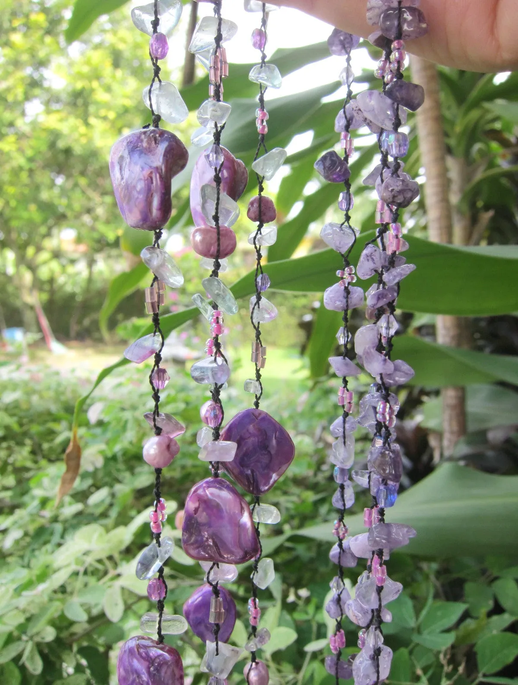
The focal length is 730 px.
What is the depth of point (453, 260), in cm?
61.9
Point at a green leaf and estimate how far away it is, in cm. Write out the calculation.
Pixel: (121, 292)
Edges: (99, 326), (142, 262)
Size in pixels = sqrt((142 - 99)**2 + (326 - 262)**2) = 77 px
Physical size ~ 10.0 cm
Depth = focal length * physical size / size in pixels = 730 * 10.0 / 77 = 94.8 cm
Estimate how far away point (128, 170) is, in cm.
47.9
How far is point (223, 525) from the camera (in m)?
0.481
